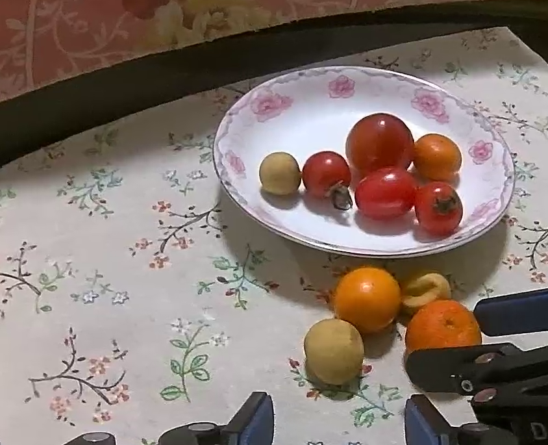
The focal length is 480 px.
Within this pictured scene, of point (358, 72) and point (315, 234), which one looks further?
point (358, 72)

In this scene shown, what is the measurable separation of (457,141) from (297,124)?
0.368ft

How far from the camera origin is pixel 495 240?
275 millimetres

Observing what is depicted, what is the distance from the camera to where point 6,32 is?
0.29 m

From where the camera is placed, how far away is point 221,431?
11.2 cm

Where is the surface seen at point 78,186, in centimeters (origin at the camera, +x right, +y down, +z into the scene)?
(-13.6, -2.8, 31.8)

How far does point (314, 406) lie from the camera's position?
0.21 meters

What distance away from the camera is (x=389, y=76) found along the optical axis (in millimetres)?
347

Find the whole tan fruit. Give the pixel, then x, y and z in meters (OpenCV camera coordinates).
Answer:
(334, 351), at (0.026, 0.056, 0.205)

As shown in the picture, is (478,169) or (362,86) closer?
(478,169)

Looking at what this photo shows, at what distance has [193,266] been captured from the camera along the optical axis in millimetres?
267

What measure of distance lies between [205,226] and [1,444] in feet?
0.55

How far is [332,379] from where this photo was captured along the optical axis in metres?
0.21

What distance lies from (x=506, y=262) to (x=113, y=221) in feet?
0.79

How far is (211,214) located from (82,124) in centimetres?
14.3

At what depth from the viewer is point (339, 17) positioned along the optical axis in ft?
1.20

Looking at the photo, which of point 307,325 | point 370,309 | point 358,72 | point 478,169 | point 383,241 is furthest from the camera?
point 358,72

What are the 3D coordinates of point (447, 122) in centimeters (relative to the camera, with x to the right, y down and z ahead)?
(12.1, -7.4, 32.7)
